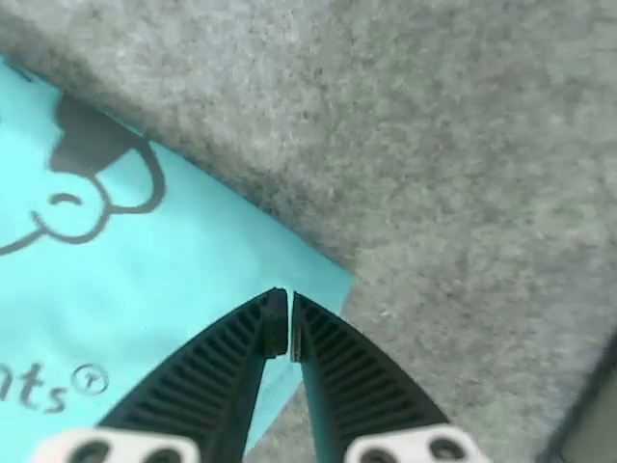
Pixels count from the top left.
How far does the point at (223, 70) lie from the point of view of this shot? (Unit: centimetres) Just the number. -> 13.4
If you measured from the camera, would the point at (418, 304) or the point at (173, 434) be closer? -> point at (173, 434)
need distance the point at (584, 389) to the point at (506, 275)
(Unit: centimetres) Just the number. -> 6.1
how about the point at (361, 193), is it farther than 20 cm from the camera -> No
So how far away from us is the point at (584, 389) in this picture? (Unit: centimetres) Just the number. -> 17.0
